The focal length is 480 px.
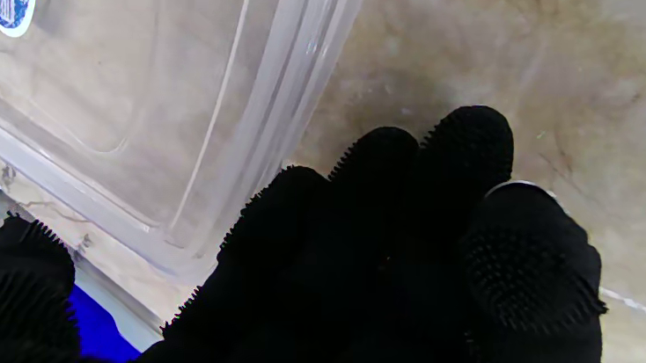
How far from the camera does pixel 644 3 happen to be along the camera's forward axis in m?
0.092

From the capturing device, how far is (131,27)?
13.7cm

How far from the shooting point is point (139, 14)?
0.133 meters

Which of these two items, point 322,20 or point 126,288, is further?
point 126,288

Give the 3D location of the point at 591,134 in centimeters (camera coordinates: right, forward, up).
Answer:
(5.1, 10.6, 0.9)

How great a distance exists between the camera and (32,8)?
0.492 ft

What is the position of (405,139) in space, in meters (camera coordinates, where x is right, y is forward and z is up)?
(0.019, 0.122, 0.010)

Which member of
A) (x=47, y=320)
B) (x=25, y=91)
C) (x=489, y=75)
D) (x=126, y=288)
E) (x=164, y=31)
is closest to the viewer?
(x=47, y=320)

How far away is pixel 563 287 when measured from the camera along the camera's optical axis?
8.5 cm

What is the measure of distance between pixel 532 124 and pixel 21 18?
16.3 cm

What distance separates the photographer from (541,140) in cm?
11.0

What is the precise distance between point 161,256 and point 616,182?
0.153m

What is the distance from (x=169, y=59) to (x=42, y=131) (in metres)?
0.087

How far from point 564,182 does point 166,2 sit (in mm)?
106

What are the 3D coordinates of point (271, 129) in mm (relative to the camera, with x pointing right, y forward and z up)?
(-15, 136, 15)

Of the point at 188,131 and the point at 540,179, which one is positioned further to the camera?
the point at 188,131

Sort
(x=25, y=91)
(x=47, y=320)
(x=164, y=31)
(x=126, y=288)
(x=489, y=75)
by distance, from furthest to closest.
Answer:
(x=126, y=288)
(x=25, y=91)
(x=164, y=31)
(x=489, y=75)
(x=47, y=320)

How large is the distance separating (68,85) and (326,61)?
10.4cm

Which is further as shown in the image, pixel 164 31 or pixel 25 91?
pixel 25 91

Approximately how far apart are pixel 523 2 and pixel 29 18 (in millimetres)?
151

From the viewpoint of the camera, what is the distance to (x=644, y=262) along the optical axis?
116 mm

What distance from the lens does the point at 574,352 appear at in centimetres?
8.5

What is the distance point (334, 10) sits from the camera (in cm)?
11.1
